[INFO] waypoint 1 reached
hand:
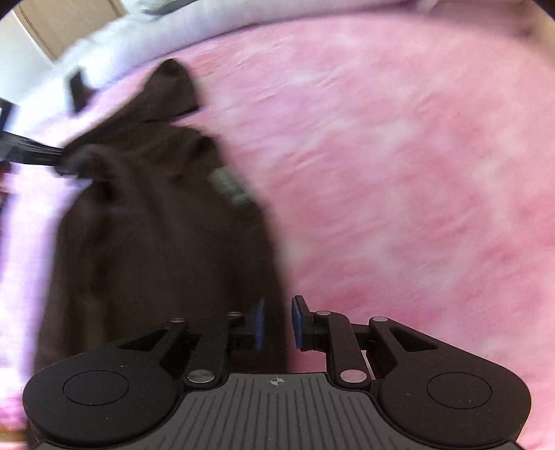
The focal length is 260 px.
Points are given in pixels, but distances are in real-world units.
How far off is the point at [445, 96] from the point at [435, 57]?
The real-world distance between the point at [435, 57] and the point at [445, 96] is approximately 14.1 centimetres.
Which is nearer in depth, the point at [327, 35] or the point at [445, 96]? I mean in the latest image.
Between the point at [327, 35] and the point at [445, 96], the one closer to the camera is the point at [445, 96].
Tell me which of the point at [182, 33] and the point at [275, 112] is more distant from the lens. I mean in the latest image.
Between the point at [182, 33] and the point at [275, 112], the one lying at greater depth is the point at [182, 33].
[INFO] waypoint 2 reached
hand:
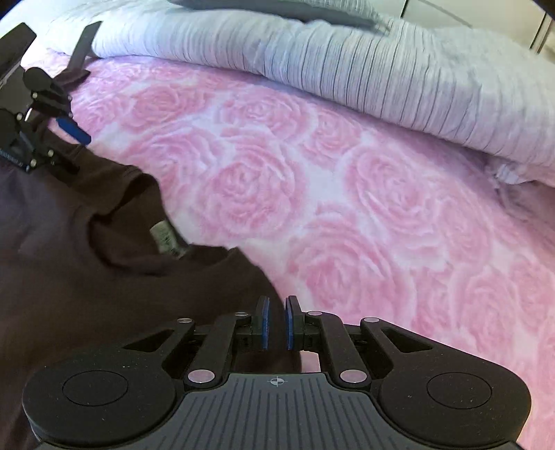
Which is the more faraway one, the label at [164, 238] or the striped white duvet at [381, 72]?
Between the label at [164, 238] and the striped white duvet at [381, 72], the greater distance from the camera belongs to the striped white duvet.
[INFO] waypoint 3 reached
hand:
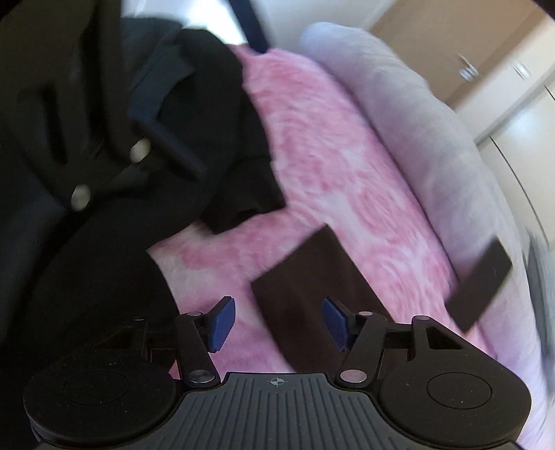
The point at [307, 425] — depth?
The scene depth at the point at [307, 425] is 4.3 centimetres.
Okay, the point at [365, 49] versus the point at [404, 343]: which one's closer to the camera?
Of the point at [365, 49] and the point at [404, 343], the one in front from the camera's view is the point at [404, 343].
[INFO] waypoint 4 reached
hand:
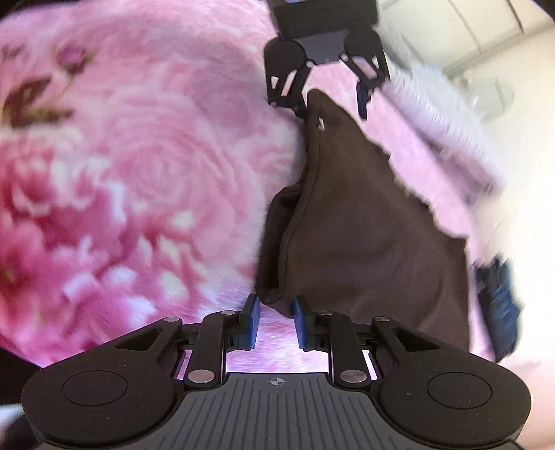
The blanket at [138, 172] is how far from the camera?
Looking through the camera, the blanket at [138, 172] is about 15.2 centimetres away.
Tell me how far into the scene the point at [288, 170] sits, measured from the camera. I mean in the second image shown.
The point at [288, 170] is at a depth of 27.8 centimetres.
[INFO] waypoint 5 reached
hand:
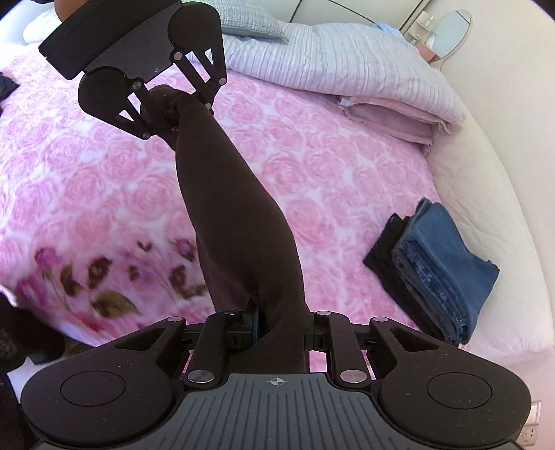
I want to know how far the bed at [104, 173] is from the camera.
In camera coordinates, the bed at [104, 173] has a depth of 43.8 centimetres.
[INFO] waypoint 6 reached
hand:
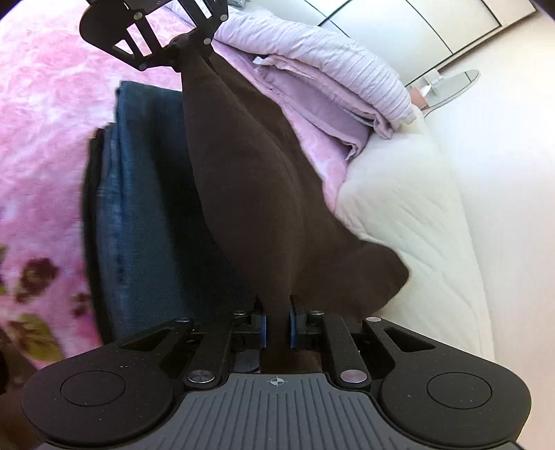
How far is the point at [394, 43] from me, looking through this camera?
The scene depth at the point at [394, 43] is 142.7 centimetres.
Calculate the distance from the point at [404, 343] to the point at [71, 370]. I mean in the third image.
The 3D distance between the point at [404, 343] and the point at [71, 370] comes to 10.8 centimetres.
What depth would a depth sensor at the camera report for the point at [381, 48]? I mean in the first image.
From the lens, the point at [381, 48] is about 34.5 centimetres away.
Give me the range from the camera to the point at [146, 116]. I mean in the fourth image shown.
The point at [146, 116] appears at a camera distance of 16.2 centimetres.
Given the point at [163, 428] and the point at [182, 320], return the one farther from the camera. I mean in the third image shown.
Looking at the point at [163, 428] and the point at [182, 320], the one further back is the point at [182, 320].
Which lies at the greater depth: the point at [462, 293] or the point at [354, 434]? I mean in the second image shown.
Of the point at [462, 293] and the point at [354, 434], the more remote from the camera is the point at [462, 293].
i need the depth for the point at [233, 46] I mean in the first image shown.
The distance between the lens and the point at [233, 46] is 43.0 centimetres.
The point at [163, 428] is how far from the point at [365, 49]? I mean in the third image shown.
In the real scene, the point at [365, 49] and the point at [163, 428] are separated by 56.5 centimetres, point to point.
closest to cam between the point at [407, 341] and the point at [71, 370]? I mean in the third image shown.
Measured from the camera, the closer of the point at [407, 341] and the point at [71, 370] is the point at [71, 370].
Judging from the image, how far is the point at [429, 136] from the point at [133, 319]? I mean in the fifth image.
From the point at [429, 136] to the point at [133, 319] it is 118.9 centimetres.
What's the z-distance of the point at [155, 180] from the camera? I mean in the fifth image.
The point at [155, 180] is at a depth of 47.2 centimetres.
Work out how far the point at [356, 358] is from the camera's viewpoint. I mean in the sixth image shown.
The point at [356, 358] is at a depth of 6.5 centimetres.
